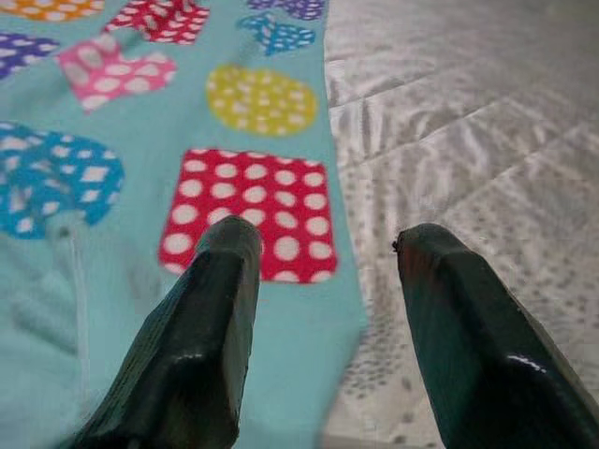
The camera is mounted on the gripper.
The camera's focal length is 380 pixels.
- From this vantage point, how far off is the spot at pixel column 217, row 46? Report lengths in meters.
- 0.52 m
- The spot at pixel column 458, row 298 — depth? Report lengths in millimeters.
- 67 mm
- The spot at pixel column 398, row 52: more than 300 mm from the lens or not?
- yes
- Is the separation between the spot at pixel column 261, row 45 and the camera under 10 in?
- no
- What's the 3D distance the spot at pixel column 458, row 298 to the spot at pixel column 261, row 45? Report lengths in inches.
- 22 in
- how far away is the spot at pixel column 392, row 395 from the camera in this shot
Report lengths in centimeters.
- 25 cm
